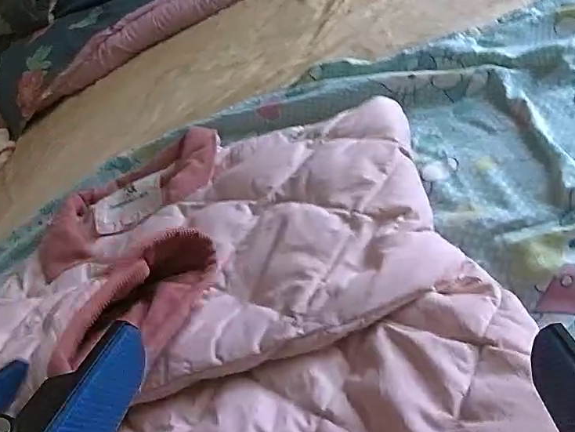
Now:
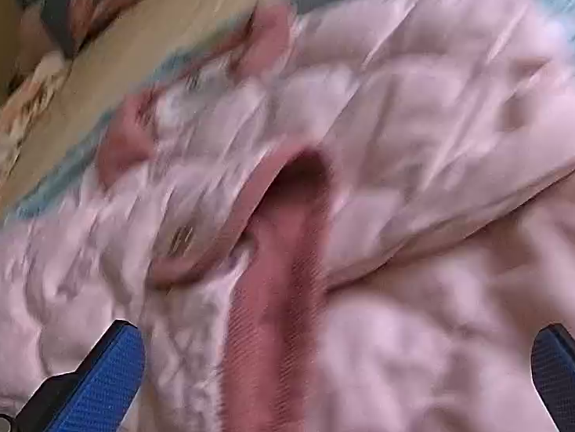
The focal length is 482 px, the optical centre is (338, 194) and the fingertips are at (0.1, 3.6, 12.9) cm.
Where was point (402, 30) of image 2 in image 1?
[298, 174]
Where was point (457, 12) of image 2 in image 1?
[344, 162]
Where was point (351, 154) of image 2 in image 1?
[248, 275]
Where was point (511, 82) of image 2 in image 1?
[377, 225]
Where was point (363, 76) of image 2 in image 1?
[263, 210]
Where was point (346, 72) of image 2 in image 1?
[252, 205]
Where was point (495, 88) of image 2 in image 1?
[364, 229]
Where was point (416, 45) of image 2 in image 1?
[307, 189]
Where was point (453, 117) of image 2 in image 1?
[328, 252]
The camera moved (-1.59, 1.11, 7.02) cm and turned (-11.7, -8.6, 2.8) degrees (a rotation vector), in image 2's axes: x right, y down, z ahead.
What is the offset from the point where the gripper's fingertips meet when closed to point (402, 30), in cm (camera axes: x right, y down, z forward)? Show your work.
Same point in image 1: (298, 174)
Lens distortion: too large to triangulate
Estimated depth ≈ 26.1 cm
Right of the camera ≈ 3.6 cm
Down from the camera ≈ -9.3 cm
Offset = (right, down, depth) - fingertips = (3.6, -9.3, 26.1) - (0.1, 3.6, 12.9) = (3.5, -12.9, 13.2) cm
Between the fingers? no
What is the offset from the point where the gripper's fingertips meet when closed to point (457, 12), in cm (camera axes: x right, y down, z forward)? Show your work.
Same point in image 1: (344, 162)
Lens distortion: too large to triangulate
Estimated depth ≈ 24.3 cm
Right of the camera ≈ 6.5 cm
Down from the camera ≈ -9.9 cm
Offset = (right, down, depth) - fingertips = (6.5, -9.9, 24.3) - (0.1, 3.6, 12.9) = (6.4, -13.5, 11.4) cm
Between the fingers? no
